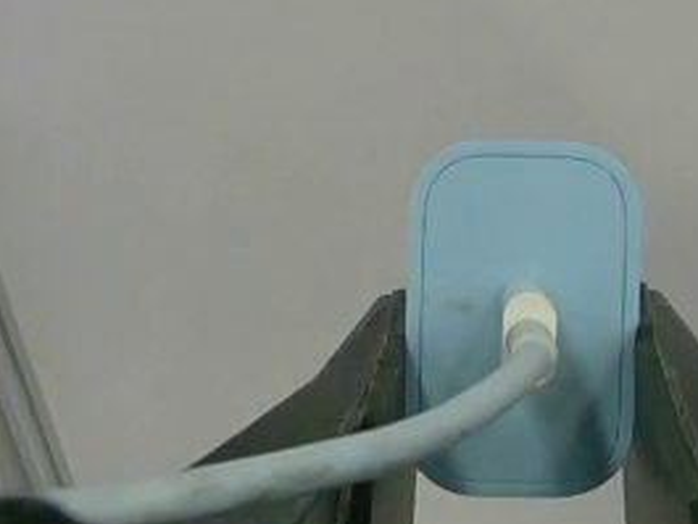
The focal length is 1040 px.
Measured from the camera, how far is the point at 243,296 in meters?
0.653

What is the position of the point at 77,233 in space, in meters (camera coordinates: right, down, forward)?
(-0.155, -0.018, 0.643)

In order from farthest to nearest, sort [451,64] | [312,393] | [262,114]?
[262,114], [451,64], [312,393]

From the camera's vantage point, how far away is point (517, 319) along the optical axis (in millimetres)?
117

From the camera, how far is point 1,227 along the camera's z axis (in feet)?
2.125

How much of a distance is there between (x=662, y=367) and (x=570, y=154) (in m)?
0.029

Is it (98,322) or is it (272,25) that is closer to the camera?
(272,25)

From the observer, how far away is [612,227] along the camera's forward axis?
12.2 centimetres

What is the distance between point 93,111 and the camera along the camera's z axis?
59.4cm

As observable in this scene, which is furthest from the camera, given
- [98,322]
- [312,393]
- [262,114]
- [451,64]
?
[98,322]

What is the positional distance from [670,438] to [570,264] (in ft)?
0.115

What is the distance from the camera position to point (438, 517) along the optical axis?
747 millimetres

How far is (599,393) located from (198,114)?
1.593 ft

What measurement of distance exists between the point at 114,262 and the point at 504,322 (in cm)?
55.4

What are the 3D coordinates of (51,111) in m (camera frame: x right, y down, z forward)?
(-0.160, -0.083, 0.598)

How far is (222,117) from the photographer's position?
58.3cm

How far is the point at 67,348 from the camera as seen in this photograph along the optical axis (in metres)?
0.697

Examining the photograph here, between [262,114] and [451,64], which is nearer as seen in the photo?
[451,64]

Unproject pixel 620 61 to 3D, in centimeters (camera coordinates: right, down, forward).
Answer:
(14.3, -10.6, 52.9)

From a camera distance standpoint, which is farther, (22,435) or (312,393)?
(22,435)

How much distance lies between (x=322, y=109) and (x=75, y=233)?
0.569 ft

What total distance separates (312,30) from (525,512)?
0.380 m

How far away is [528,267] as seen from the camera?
123 millimetres
